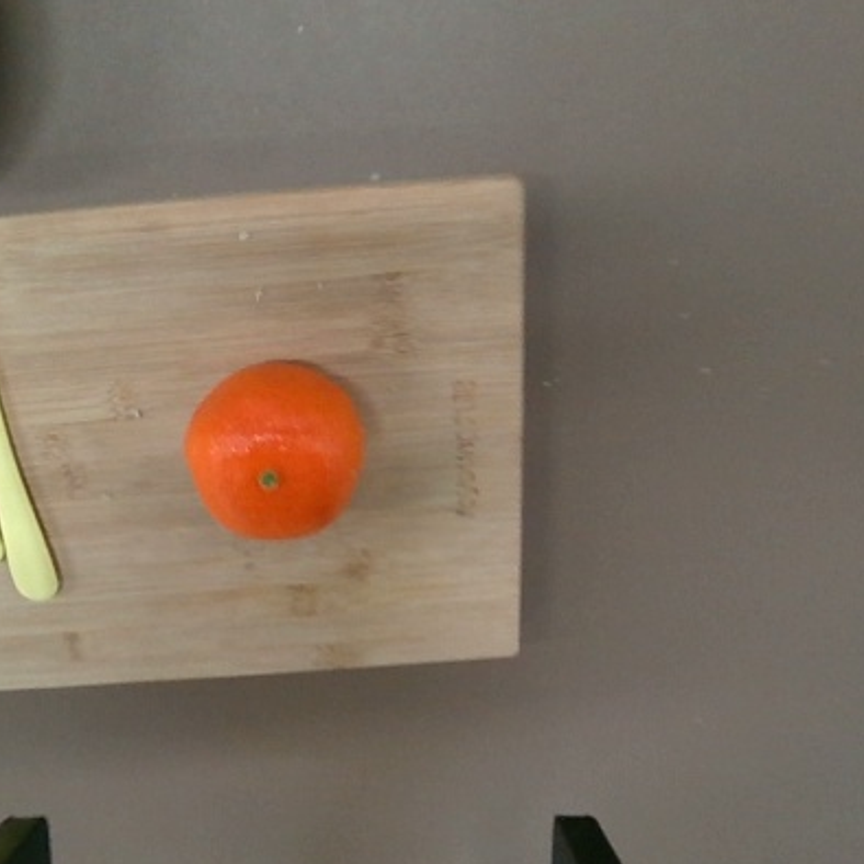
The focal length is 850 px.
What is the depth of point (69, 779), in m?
0.499
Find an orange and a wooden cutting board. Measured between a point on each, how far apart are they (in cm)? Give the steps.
Orange: at (275, 439), depth ≈ 33.2 cm
Wooden cutting board: at (119, 312), depth ≈ 36.3 cm
Offset across the image ≈ 9.0 cm
Depth offset = 36.3 - 33.2 = 3.1 cm
Total distance = √(offset across the image² + depth offset²) = √(9.0² + 3.1²) = 9.5 cm
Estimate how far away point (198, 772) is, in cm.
49.8
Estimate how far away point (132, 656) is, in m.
0.447
